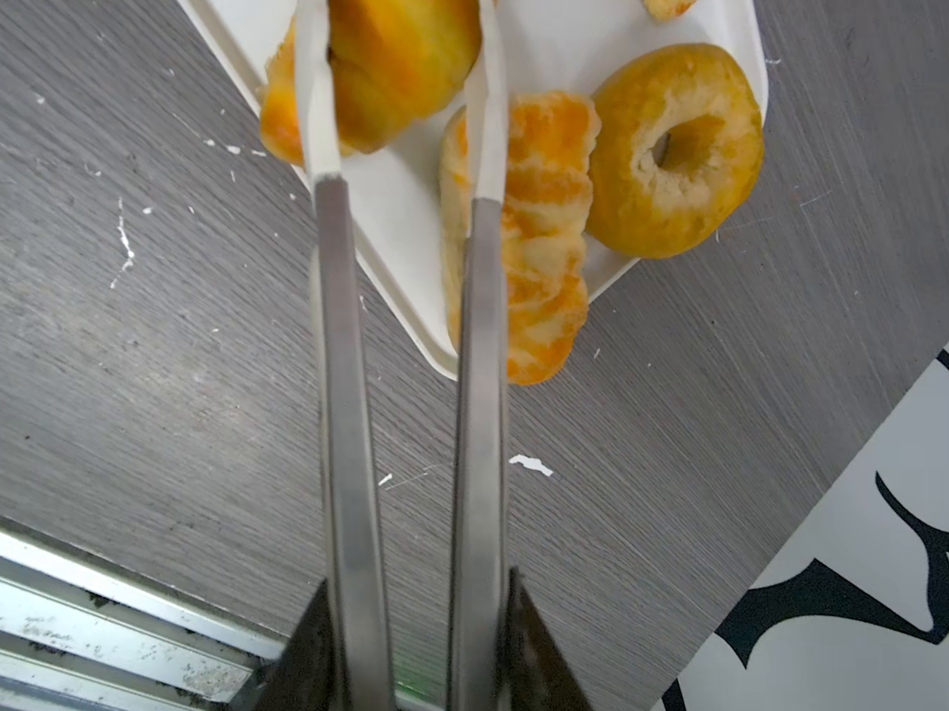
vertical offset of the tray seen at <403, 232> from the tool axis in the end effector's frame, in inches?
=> Up: 1 inch
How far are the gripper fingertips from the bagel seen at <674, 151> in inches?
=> 9 inches
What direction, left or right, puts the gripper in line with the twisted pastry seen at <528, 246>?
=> Right
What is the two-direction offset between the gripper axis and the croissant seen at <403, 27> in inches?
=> Left: 0 inches and up: 4 inches
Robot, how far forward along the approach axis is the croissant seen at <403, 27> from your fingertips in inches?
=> 4 inches
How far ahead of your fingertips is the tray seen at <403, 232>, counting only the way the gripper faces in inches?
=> 6 inches
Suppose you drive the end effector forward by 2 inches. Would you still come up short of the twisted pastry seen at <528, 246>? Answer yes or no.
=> Yes
